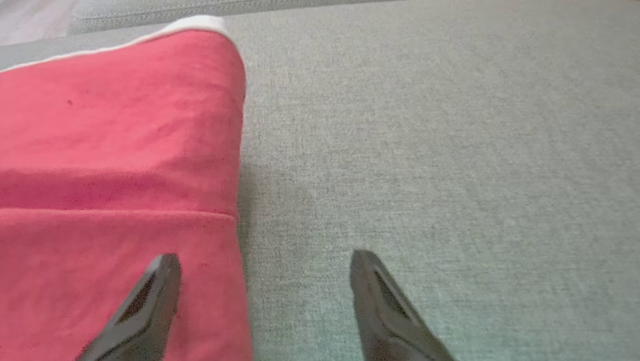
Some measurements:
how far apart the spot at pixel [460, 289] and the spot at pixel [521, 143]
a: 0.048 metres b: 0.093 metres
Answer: b: 0.093 metres
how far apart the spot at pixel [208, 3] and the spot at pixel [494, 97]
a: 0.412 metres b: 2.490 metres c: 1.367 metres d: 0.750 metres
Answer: a: 0.412 metres
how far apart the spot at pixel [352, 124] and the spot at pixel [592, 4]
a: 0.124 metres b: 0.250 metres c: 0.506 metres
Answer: b: 0.250 metres
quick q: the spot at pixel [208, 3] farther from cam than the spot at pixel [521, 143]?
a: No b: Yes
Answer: b: Yes
